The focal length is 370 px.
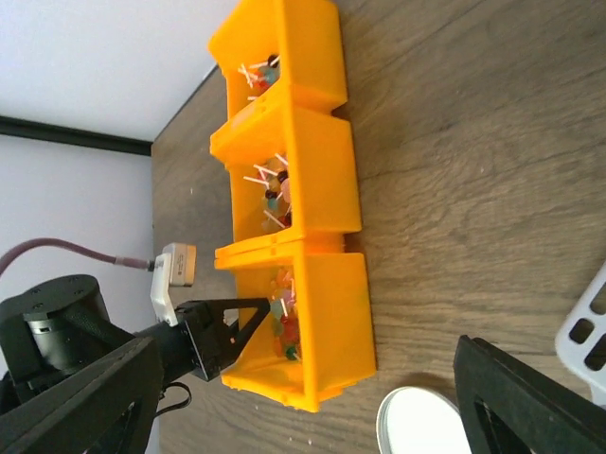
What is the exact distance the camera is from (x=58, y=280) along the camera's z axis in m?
0.305

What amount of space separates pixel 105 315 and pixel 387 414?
0.799 feet

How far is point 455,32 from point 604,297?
19.7 cm

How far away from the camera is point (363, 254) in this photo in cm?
32.4

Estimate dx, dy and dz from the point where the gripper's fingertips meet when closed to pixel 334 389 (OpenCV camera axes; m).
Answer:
(0.024, 0.088, 0.182)

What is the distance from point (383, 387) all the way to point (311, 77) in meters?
0.266

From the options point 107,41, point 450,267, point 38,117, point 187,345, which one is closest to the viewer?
point 450,267

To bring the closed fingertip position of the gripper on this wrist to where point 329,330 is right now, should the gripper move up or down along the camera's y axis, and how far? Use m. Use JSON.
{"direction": "down", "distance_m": 0.045}

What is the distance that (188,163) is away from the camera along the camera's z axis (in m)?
0.650

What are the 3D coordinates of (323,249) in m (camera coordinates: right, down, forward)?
(0.018, 0.018, 0.301)

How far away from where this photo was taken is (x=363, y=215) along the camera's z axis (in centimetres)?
32.6

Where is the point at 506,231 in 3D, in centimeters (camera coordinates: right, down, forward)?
(13.0, 0.3, 23.2)

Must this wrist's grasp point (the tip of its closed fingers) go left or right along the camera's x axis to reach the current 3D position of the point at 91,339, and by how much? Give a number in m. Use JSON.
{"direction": "left", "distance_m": 0.165}

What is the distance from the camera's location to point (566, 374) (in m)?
0.204

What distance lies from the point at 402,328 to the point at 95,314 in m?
0.244

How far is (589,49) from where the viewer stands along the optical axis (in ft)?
0.660

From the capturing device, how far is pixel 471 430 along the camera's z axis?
0.086 m

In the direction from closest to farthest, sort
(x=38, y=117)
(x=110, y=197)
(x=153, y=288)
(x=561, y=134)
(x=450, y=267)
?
(x=561, y=134)
(x=450, y=267)
(x=153, y=288)
(x=38, y=117)
(x=110, y=197)

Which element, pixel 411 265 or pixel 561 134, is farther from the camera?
pixel 411 265

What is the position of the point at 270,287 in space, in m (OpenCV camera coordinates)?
(-0.033, 0.065, 0.401)

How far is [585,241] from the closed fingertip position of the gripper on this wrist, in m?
0.187

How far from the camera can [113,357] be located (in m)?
0.079

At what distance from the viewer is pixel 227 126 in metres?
0.375

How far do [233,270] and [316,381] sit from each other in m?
0.164

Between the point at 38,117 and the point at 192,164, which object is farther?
the point at 38,117

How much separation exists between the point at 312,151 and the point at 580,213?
18.1 cm

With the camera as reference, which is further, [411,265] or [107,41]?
[107,41]
